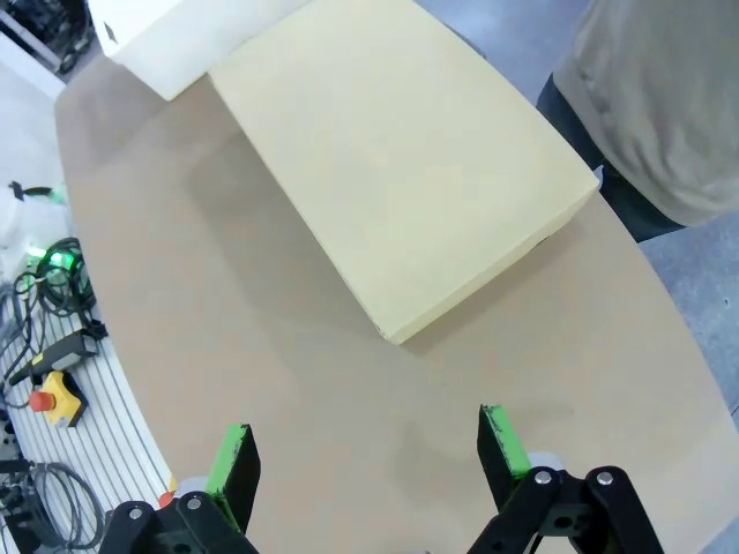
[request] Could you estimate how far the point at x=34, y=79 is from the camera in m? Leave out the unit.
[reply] 1.311
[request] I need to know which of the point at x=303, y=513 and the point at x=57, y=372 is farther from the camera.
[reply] point at x=57, y=372
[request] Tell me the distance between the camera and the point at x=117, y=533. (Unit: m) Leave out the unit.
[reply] 0.075
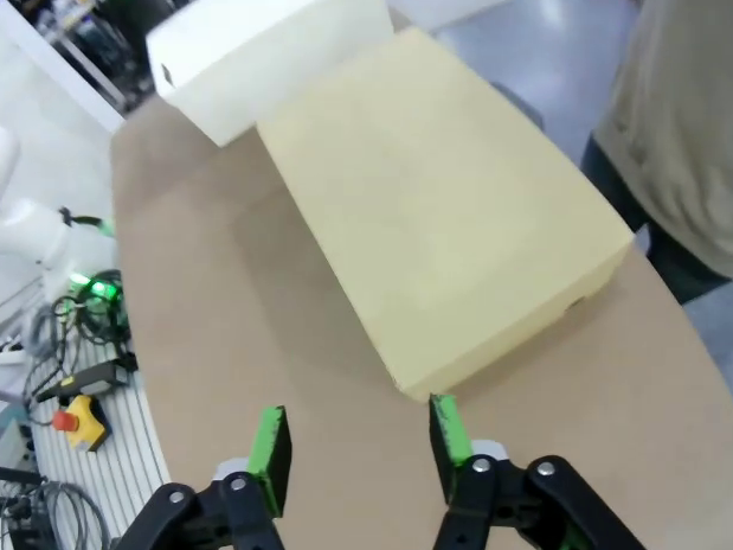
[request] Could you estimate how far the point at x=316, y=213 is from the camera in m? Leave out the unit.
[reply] 0.376
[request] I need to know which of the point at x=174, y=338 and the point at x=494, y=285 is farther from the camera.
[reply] point at x=174, y=338
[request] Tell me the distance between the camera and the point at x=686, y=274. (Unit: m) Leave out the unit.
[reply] 0.522
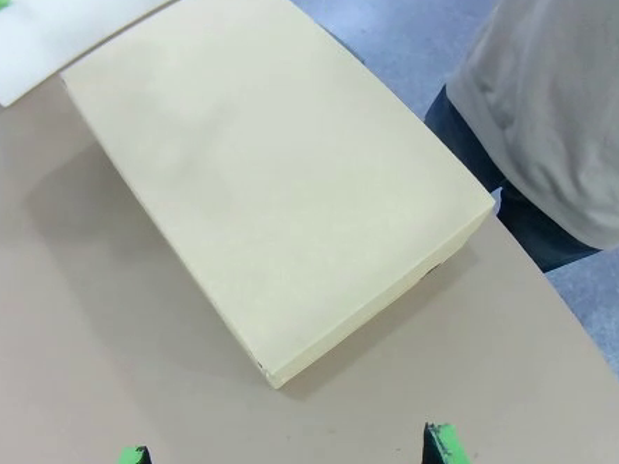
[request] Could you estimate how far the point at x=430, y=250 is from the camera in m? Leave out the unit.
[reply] 0.355
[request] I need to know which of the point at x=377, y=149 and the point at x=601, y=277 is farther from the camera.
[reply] point at x=601, y=277
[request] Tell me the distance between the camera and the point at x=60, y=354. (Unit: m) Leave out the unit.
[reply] 0.445
